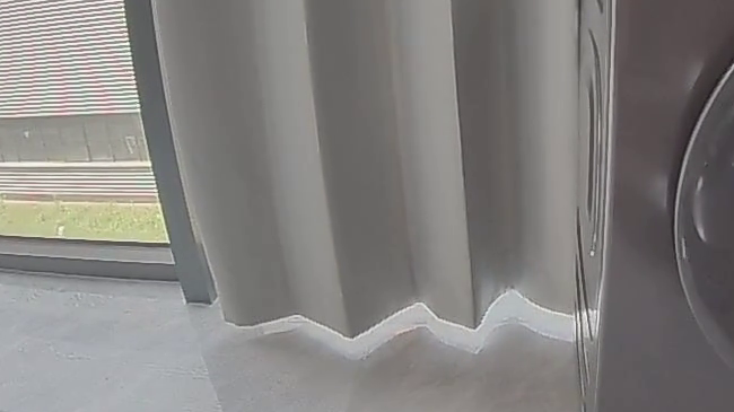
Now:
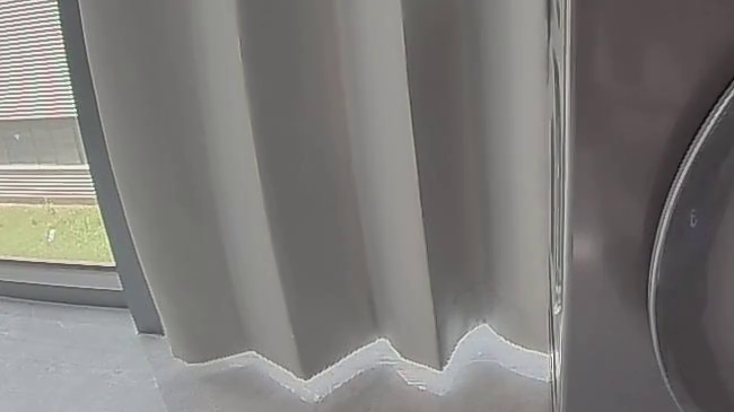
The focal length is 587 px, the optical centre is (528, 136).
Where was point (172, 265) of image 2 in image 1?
[227, 234]
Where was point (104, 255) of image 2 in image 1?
[154, 231]
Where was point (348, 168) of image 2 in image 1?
[395, 143]
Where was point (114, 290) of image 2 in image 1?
[165, 263]
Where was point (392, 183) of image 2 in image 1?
[436, 155]
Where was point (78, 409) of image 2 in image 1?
[134, 370]
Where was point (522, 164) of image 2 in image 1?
[552, 138]
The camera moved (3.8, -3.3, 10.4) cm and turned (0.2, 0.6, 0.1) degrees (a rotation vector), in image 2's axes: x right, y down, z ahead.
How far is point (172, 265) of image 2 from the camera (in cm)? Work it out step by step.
Match in image 1: (227, 234)
Lens distortion: too large to triangulate
Estimated depth ~ 84.6 cm
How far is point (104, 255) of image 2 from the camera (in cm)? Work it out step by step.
Match in image 1: (154, 231)
Lens distortion: too large to triangulate
Estimated depth ~ 113.6 cm
